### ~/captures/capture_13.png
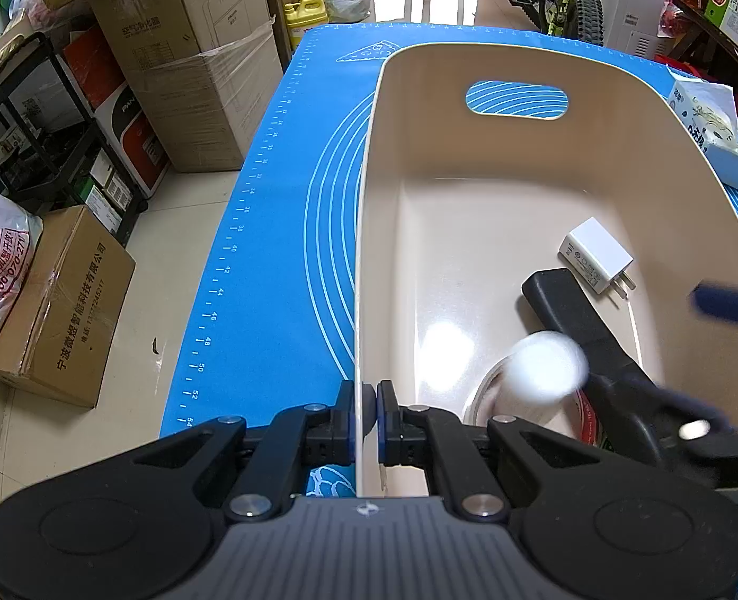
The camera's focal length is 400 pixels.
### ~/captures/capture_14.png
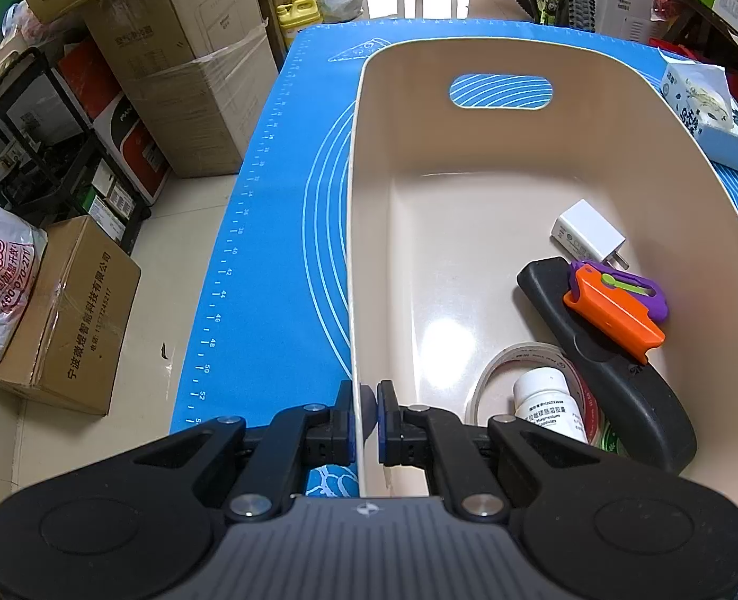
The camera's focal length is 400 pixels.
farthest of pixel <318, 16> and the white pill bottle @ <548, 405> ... pixel <318, 16>
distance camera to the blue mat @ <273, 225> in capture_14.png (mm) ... 306
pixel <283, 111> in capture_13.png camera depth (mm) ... 372
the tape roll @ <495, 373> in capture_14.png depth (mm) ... 228
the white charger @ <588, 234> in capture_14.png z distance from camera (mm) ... 241
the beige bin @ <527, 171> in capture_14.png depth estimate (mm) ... 293
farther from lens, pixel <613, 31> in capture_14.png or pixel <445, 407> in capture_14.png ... pixel <613, 31> in capture_14.png
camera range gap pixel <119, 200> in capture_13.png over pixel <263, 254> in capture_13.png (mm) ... 555
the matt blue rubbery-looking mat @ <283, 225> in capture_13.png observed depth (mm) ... 299
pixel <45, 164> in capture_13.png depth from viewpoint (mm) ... 611
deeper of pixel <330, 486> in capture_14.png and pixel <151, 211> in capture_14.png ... pixel <151, 211> in capture_14.png
